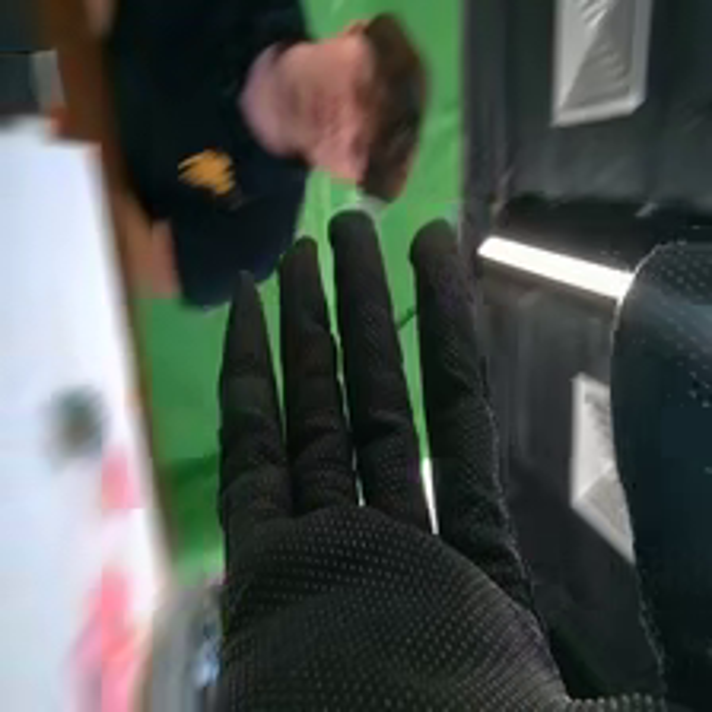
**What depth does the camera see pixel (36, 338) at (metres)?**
0.248 metres

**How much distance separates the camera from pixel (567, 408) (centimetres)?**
228.4 centimetres

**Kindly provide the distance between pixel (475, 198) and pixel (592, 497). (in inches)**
57.1 inches

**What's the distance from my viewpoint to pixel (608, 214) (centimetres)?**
197.1 centimetres

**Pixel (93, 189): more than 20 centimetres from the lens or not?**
yes

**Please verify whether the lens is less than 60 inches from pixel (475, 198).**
no

